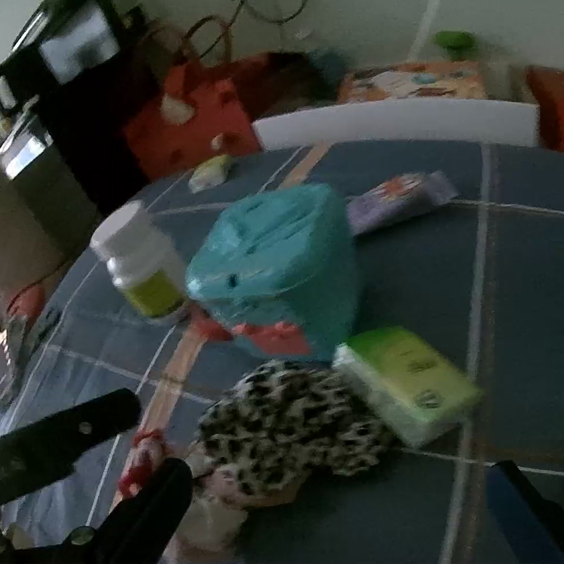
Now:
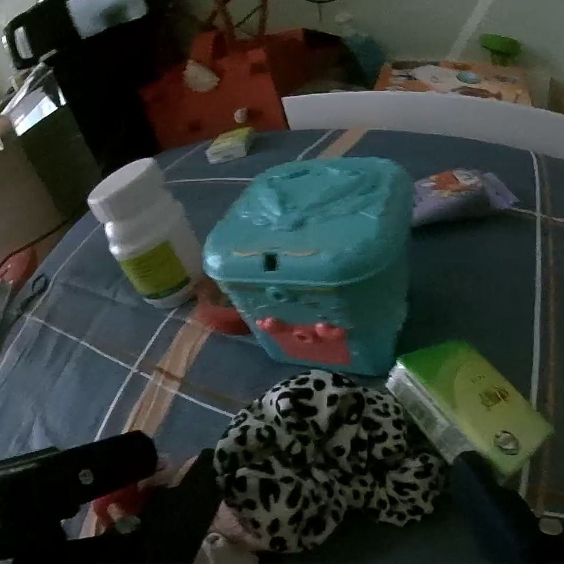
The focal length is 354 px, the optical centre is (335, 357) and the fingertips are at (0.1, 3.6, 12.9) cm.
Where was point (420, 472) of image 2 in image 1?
[361, 431]
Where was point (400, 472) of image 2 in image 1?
[346, 432]
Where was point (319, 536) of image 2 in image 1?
[279, 484]
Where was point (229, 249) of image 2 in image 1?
[204, 274]
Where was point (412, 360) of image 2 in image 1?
[352, 343]
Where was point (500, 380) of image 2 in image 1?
[428, 351]
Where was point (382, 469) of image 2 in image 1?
[333, 432]
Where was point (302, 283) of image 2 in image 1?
[255, 294]
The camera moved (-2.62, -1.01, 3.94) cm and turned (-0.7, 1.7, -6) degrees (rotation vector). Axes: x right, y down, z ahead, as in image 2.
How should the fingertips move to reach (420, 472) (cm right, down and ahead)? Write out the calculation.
Match in image 1: (361, 431)
Lens distortion: small
Without the rotation = (361, 431) rotated by (0.7, -1.7, 6) degrees = (343, 428)
Parallax in x = 343 - 420 = -77 px
Pixels from centre = 343 - 335 = 8 px
Depth = (focal length * move right - pixels from centre * move ahead) / parallax = (354 * (-2.62) - 8 * 3.94) / (-77) = (-927.48 - 31.52) / (-77) = -959 / (-77) = 12.5 cm
Right of the camera: about 3.2 cm
Down from the camera: about 4.3 cm
From the fingertips = (right, down, depth) - fingertips = (3.2, 4.3, 12.5) - (0.1, 3.6, 12.9) = (3.1, 0.7, -0.4) cm
Is that point where the fingertips would close? maybe
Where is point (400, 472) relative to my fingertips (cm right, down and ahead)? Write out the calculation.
Match in image 1: (346, 432)
Lens distortion: small
Without the rotation = (346, 432) rotated by (0.7, -1.7, 6) degrees = (328, 428)
Parallax in x = 328 - 400 = -72 px
Pixels from centre = 328 - 335 = -7 px
Depth = (focal length * move right - pixels from centre * move ahead) / parallax = (354 * (-2.62) - (-7) * 3.94) / (-72) = (-927.48 - (-27.58)) / (-72) = -899.9 / (-72) = 12.5 cm
Right of the camera: about 2.4 cm
Down from the camera: about 4.2 cm
From the fingertips = (right, down, depth) - fingertips = (2.4, 4.2, 12.5) - (0.1, 3.6, 12.9) = (2.3, 0.6, -0.4) cm
Is that point where the fingertips would close? maybe
